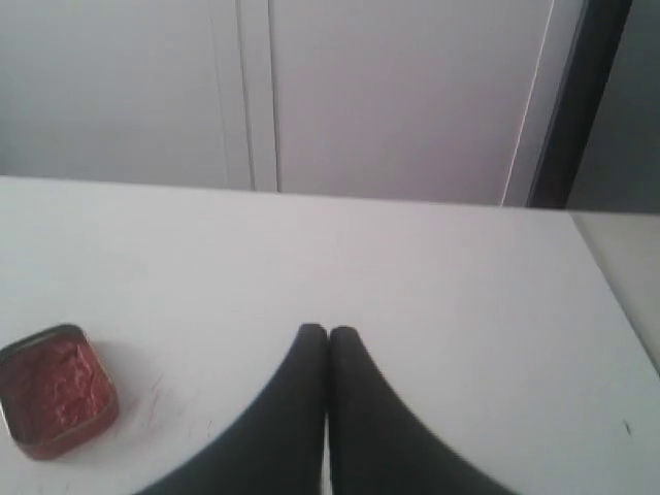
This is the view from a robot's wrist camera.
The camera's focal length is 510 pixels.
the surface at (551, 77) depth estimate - 75.1 centimetres
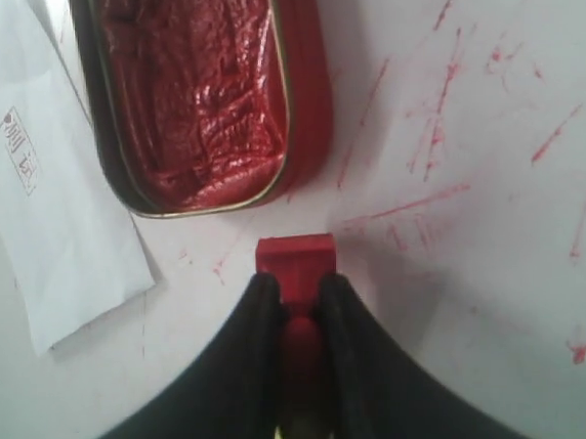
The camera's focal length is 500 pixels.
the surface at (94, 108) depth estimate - 16.8 centimetres
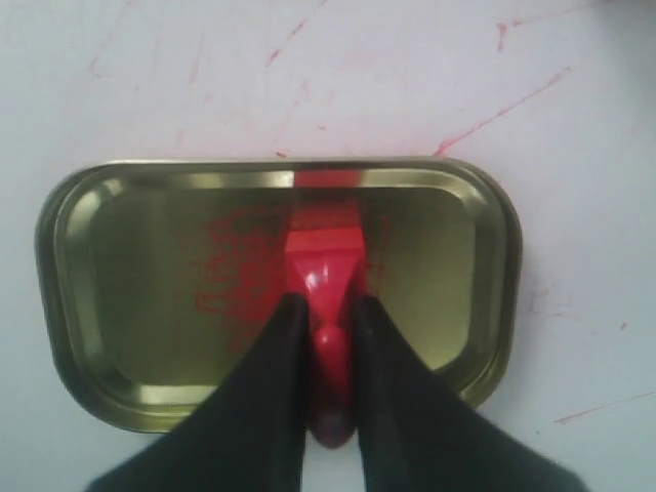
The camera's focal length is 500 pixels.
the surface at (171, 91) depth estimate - 14.2 centimetres
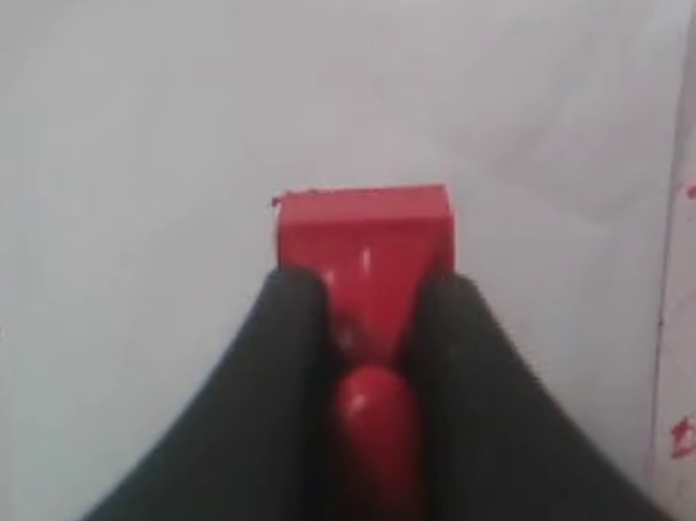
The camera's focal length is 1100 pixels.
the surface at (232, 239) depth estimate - 17.3 centimetres
